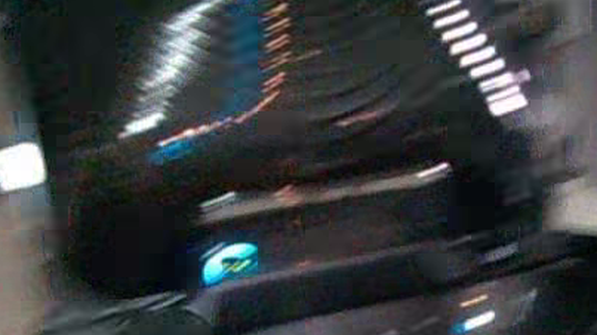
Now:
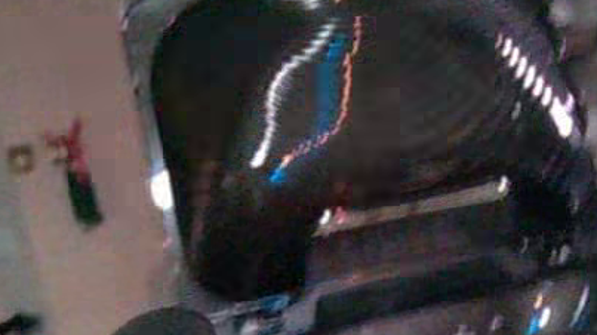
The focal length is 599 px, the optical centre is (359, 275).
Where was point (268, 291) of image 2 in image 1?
[156, 287]
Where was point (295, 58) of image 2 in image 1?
[197, 5]
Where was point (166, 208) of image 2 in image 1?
[36, 182]
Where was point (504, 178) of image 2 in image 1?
[434, 162]
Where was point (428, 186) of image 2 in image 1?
[348, 166]
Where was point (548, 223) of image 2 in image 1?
[490, 215]
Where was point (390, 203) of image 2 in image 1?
[303, 186]
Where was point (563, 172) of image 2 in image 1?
[508, 158]
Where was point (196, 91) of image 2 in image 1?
[71, 39]
